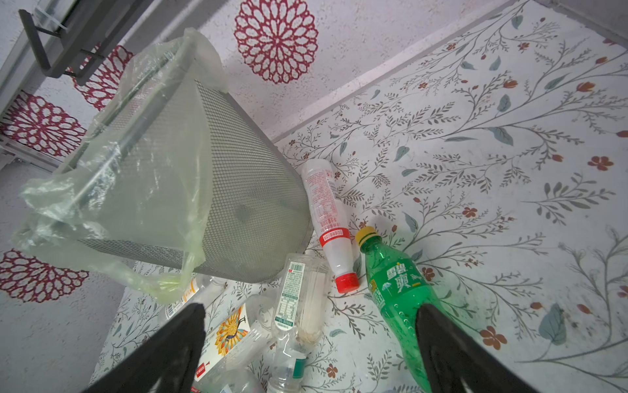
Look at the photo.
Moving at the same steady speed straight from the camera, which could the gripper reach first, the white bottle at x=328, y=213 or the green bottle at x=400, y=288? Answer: the green bottle
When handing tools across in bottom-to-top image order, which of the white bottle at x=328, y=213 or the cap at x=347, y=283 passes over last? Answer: the white bottle
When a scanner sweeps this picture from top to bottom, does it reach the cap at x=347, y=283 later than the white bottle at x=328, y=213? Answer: yes
